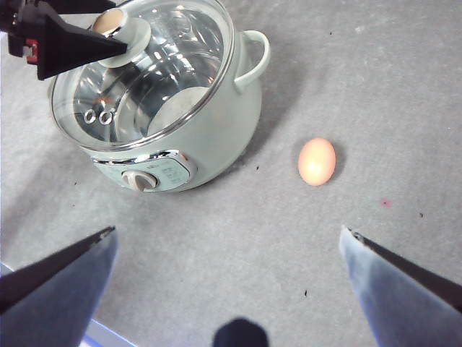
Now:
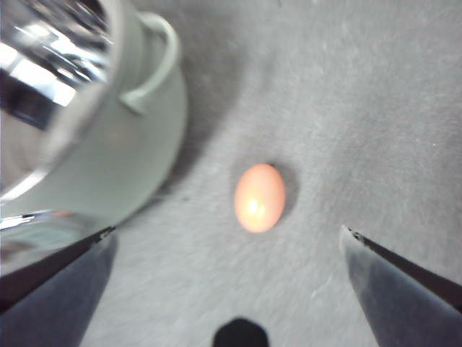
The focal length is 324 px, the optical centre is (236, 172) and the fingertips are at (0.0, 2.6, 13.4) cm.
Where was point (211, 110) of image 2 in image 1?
[277, 106]
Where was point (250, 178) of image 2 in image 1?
[309, 147]
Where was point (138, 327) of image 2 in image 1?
[223, 254]
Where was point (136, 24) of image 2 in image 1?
[241, 36]
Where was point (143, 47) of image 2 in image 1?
[244, 52]
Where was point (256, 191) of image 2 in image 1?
[314, 155]
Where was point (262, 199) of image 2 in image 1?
[319, 161]
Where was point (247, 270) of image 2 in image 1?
[306, 215]
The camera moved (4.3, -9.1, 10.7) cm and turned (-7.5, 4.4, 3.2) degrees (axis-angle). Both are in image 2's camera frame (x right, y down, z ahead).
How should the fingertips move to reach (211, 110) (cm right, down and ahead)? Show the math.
Same point in image 1: (277, 106)
Lens distortion: small
With the camera's turn undone = (277, 106) rotated by (7.5, -4.4, -3.2) degrees = (248, 59)
Shift in y = 59 - 110 = -51 px
Pixels from centre = 59 - 172 = -113 px
Depth = (focal length × move down - pixels from centre × move ahead) / shift = (324 × (-9.1) - (-113) × 10.7) / (-51) = (-2948.4 - (-1209.1)) / (-51) = -1739.3 / (-51) = 34.1 cm
Right of the camera = (x - centre x) × depth / focal length = (211 - 236) × 34.1 / 324 = -2.6 cm
Down from the camera = (y - centre y) × depth / focal length = (110 - 172) × 34.1 / 324 = -6.5 cm
From the fingertips = (right, down, depth) - fingertips = (-2.6, -6.5, 34.1) - (0.0, 2.6, 13.4) = (-2.6, -9.1, 20.7) cm
Between the fingers? no
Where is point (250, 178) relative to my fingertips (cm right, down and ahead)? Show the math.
Same point in image 1: (309, 147)
Lens distortion: small
With the camera's turn undone = (309, 147) rotated by (7.5, -4.4, -3.2) degrees = (282, 101)
Shift in y = 101 - 178 = -77 px
Pixels from centre = 101 - 172 = -71 px
Depth = (focal length × move down - pixels from centre × move ahead) / shift = (324 × (-9.1) - (-71) × 10.7) / (-77) = (-2948.4 - (-759.7)) / (-77) = -2188.7 / (-77) = 28.4 cm
Right of the camera = (x - centre x) × depth / focal length = (250 - 236) × 28.4 / 324 = 1.2 cm
Down from the camera = (y - centre y) × depth / focal length = (178 - 172) × 28.4 / 324 = 0.5 cm
From the fingertips = (right, down, depth) - fingertips = (1.2, 0.5, 28.4) - (0.0, 2.6, 13.4) = (1.2, -2.1, 15.0) cm
Between the fingers? no
